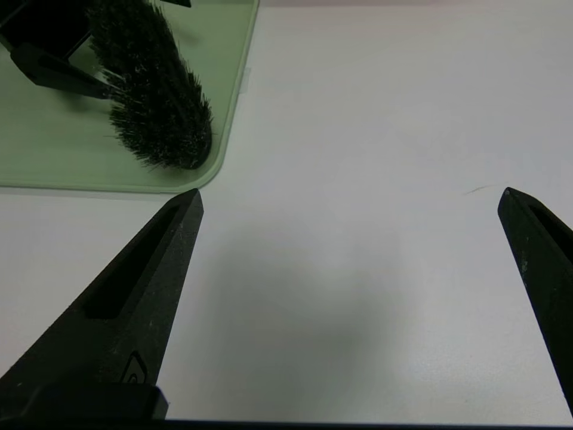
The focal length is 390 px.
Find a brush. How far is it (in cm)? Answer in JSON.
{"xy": [160, 108], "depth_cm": 26.3}
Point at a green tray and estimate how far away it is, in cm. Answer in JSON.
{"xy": [22, 135], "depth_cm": 34.2}
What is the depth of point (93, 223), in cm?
30.4
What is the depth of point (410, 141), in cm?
31.5
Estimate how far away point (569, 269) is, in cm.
8.3
